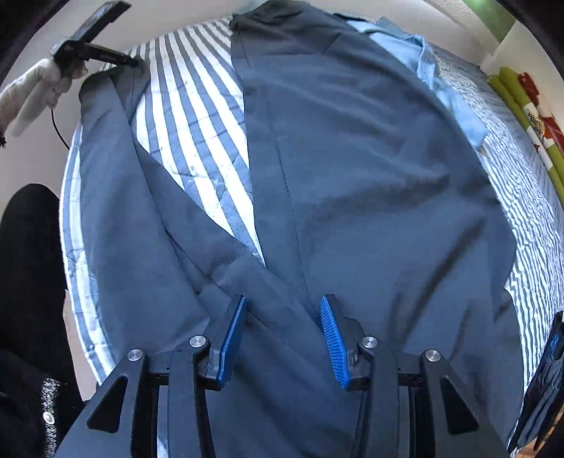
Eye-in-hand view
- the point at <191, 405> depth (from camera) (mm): 45
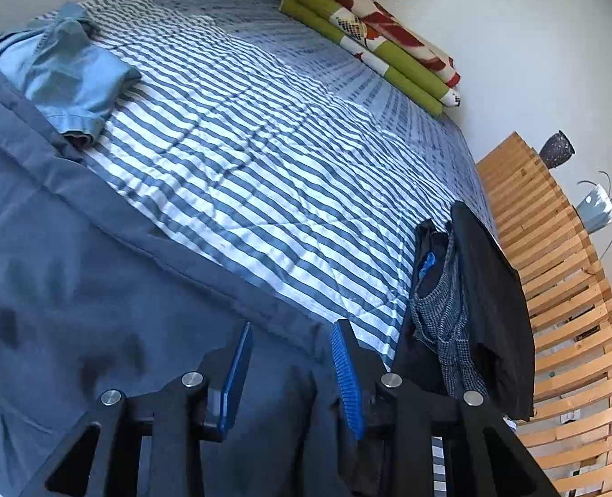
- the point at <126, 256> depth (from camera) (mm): 163
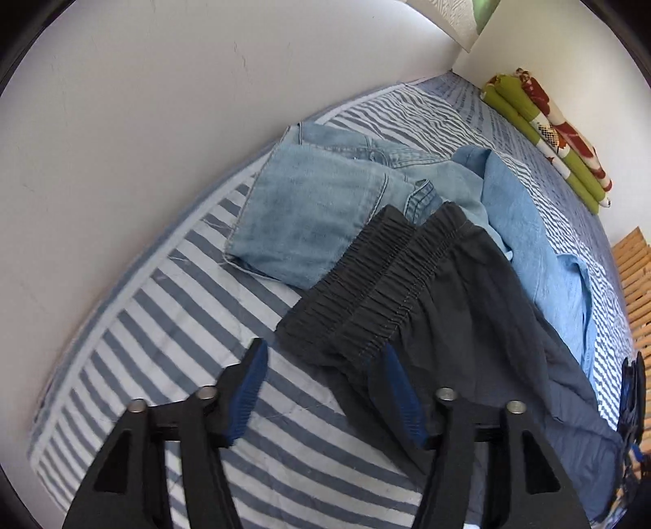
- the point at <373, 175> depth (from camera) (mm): 187
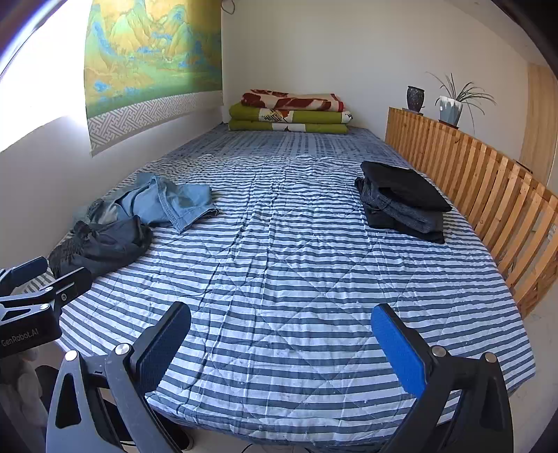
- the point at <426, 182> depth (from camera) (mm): 483
